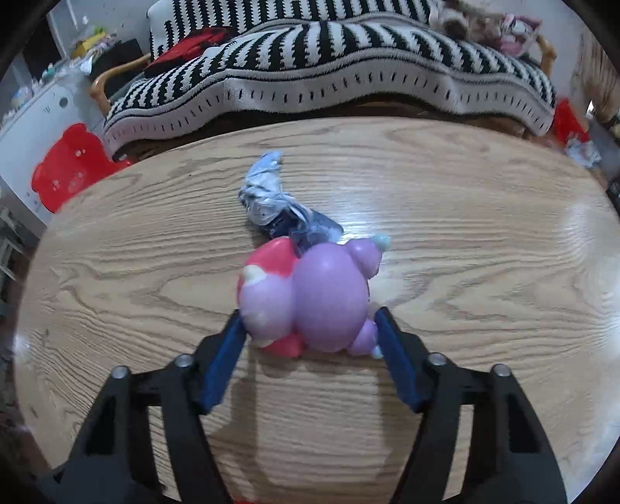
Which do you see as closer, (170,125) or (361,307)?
(361,307)

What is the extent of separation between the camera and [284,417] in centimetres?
11.2

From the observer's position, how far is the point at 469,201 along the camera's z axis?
0.161 m

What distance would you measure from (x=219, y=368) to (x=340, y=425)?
79 millimetres

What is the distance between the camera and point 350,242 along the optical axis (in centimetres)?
11.1

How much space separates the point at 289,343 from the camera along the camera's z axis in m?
0.114

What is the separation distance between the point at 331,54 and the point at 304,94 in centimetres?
13.0

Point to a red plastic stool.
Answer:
(69, 166)

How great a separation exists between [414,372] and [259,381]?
0.093 meters

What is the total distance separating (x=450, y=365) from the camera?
0.224 ft

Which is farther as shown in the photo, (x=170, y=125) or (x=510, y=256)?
(x=170, y=125)

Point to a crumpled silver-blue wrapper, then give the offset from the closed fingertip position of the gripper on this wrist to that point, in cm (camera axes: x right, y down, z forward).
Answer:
(267, 193), offset (-2.9, -7.7, 2.3)

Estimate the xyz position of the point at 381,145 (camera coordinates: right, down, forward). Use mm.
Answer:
(67, -104, 204)

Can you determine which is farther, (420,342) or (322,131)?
(322,131)

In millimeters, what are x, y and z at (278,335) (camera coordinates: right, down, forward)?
(-15, 38, 106)

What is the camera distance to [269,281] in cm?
10.5

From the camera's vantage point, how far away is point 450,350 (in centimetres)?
11.5

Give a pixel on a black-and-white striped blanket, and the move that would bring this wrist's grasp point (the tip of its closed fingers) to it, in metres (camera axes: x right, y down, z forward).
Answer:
(348, 69), offset (0.092, -0.485, 0.317)

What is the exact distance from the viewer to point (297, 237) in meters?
0.121

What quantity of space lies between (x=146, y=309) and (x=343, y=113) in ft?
2.026
